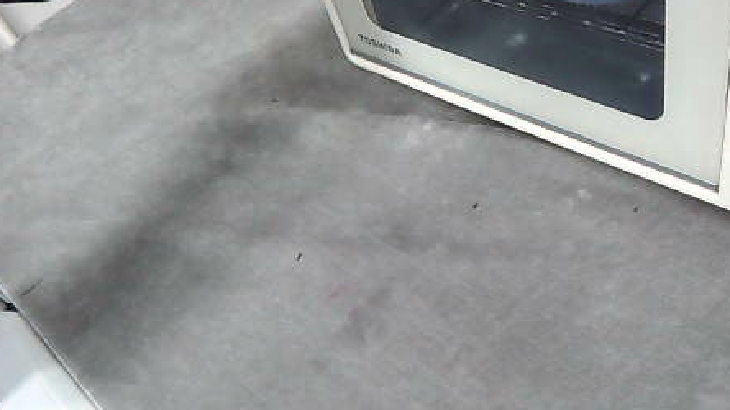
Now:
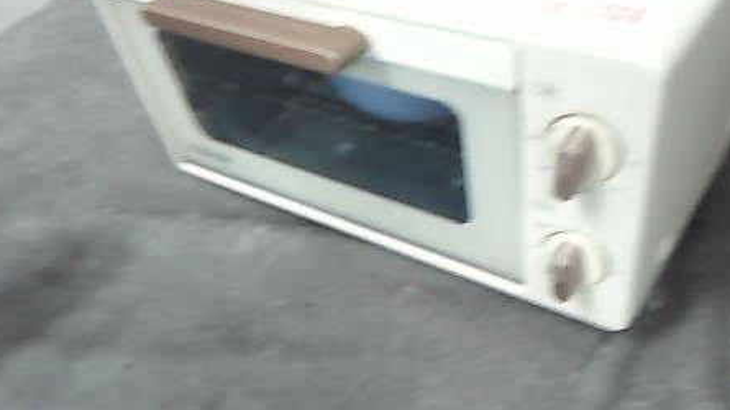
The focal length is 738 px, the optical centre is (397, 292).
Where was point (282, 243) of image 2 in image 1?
[450, 140]
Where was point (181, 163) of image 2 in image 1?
[351, 55]
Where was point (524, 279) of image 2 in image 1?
[719, 184]
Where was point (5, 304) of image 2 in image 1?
[187, 192]
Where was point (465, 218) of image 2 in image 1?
[654, 114]
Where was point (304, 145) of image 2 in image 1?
[480, 33]
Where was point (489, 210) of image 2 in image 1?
[686, 104]
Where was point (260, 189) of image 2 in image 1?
[429, 82]
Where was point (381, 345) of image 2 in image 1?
[550, 248]
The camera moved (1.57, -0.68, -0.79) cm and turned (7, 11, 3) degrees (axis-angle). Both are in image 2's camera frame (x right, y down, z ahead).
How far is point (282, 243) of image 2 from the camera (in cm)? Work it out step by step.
Same point in image 1: (450, 140)
Lens distortion: small
With the camera's turn undone = (450, 140) rotated by (-7, -11, -3) degrees = (302, 233)
Shift in x = 302 - 282 = 20 px
Pixels from centre = 302 - 397 = -95 px
Depth = (focal length × move right - pixels from centre × move ahead) / shift = (738 × 1.57 - (-95) × (-0.79)) / 20 = (1158.66 - 75.05) / 20 = 1083.61 / 20 = 54.2 cm
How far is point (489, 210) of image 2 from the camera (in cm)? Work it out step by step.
Same point in image 1: (686, 104)
Lens distortion: small
With the camera's turn undone = (686, 104) rotated by (-7, -11, -3) degrees = (520, 195)
Shift in x = 520 - 489 = 31 px
Pixels from centre = 520 - 397 = 123 px
Depth = (focal length × move right - pixels from centre × move ahead) / shift = (738 × 1.57 - 123 × (-0.79)) / 31 = (1158.66 - (-97.17)) / 31 = 1255.83 / 31 = 40.5 cm
